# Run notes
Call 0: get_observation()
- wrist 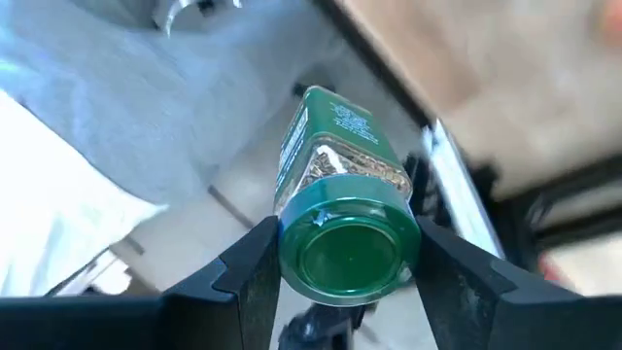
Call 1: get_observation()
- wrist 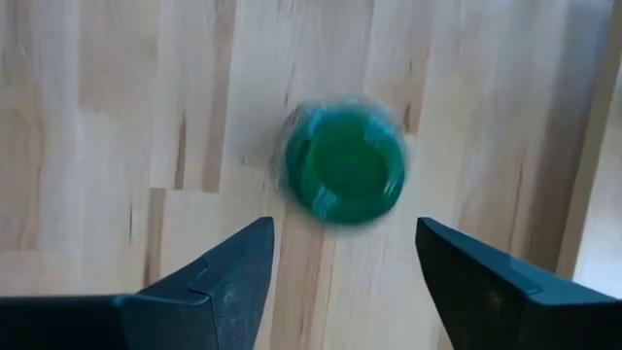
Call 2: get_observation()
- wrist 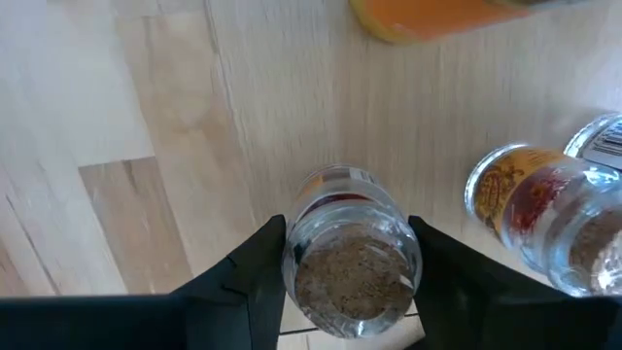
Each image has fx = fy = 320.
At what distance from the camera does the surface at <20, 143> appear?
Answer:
about 16.6 centimetres
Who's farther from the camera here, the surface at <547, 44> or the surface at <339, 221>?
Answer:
the surface at <547, 44>
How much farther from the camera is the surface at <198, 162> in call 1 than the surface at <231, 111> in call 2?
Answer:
3.4 centimetres
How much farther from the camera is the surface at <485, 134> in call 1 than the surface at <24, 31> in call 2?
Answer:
8.0 centimetres
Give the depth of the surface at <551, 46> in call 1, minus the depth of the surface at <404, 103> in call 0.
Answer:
-8.3 centimetres
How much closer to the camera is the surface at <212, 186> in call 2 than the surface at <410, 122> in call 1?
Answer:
4.1 centimetres
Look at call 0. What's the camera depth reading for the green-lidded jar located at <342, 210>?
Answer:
about 8.5 centimetres
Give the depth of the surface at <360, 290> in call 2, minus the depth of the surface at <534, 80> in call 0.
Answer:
-18.3 centimetres
